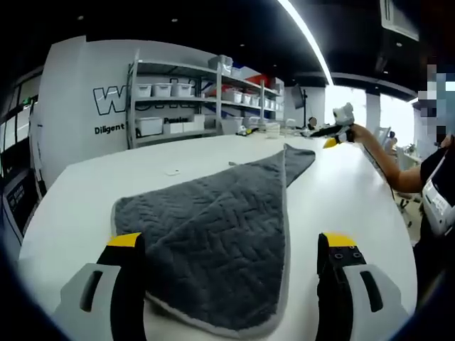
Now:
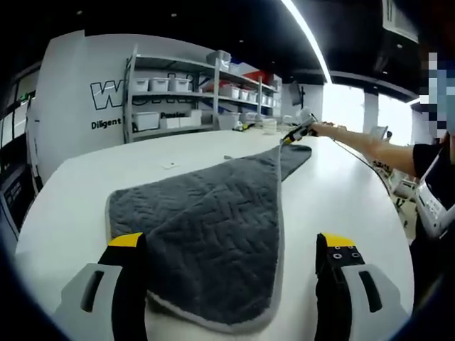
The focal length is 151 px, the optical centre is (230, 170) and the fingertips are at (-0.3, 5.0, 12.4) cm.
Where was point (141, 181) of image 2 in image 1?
[145, 188]
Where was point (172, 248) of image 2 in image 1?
[178, 257]
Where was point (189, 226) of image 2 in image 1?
[195, 235]
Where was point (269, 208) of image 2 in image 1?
[275, 215]
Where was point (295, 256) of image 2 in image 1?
[300, 261]
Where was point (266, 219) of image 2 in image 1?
[272, 226]
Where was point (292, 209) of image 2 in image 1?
[297, 215]
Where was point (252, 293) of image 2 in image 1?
[258, 300]
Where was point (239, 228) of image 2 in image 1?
[245, 235]
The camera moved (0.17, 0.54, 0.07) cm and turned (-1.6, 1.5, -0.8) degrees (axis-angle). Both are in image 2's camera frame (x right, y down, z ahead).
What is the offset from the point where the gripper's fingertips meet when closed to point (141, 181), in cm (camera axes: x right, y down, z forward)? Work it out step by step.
In image 1: (145, 188)
Lens distortion: too large to triangulate
Depth ~ 30.1 cm
Right of the camera ~ -20.3 cm
Down from the camera ~ 2.5 cm
From the fingertips = (right, down, depth) - fingertips = (-20.3, 2.5, 30.1) - (-0.3, 5.0, 12.4) = (-20.0, -2.5, 17.7) cm
Is that point where the fingertips would close? no
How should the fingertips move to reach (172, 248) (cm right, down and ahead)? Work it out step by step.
In image 1: (178, 257)
Lens distortion: too large to triangulate
Depth ~ 13.0 cm
Right of the camera ~ -5.8 cm
Down from the camera ~ 7.9 cm
From the fingertips = (right, down, depth) - fingertips = (-5.8, 7.9, 13.0) - (-0.3, 5.0, 12.4) = (-5.5, 2.9, 0.6) cm
Is that point where the fingertips would close? no
